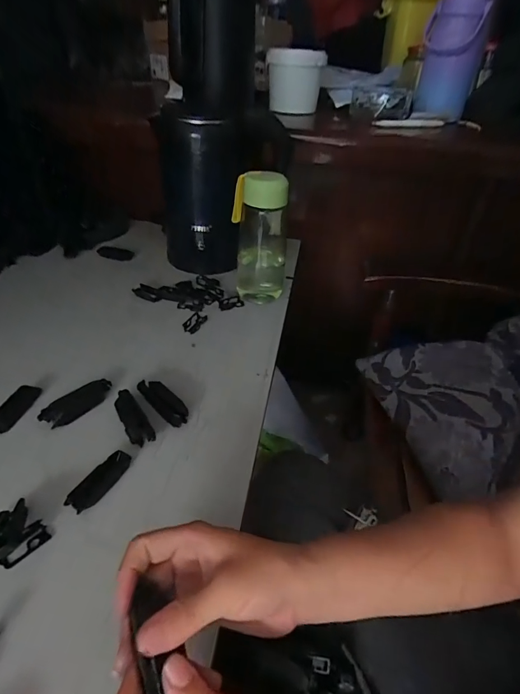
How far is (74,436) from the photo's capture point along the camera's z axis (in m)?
0.42

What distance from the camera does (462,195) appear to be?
2.805 feet

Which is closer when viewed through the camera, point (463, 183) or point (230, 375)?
point (230, 375)

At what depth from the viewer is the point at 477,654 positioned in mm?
417

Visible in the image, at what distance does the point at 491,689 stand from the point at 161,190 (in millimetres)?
843

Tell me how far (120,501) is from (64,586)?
0.249ft

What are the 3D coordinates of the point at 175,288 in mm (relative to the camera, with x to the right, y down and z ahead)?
(-139, -96, 648)

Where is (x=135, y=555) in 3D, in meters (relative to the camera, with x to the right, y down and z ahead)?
(-0.080, 0.134, 0.254)

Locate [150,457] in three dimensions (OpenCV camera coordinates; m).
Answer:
(-0.112, 0.113, 0.404)

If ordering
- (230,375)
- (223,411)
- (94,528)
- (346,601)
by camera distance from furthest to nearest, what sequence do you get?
(230,375), (223,411), (94,528), (346,601)

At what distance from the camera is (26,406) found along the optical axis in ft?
1.47

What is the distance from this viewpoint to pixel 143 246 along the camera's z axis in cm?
76.2

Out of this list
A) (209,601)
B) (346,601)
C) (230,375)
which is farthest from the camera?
(230,375)

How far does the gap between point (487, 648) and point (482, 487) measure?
0.24 meters

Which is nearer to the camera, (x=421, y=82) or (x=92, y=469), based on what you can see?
(x=92, y=469)

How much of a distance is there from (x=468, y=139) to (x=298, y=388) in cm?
82.0

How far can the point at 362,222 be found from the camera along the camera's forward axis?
0.95 meters

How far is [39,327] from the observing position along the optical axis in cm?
54.4

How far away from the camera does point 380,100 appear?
786mm

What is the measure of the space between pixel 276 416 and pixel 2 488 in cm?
76.2

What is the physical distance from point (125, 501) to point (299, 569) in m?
0.19

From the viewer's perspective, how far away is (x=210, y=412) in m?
0.45

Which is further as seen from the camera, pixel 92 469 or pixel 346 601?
pixel 92 469
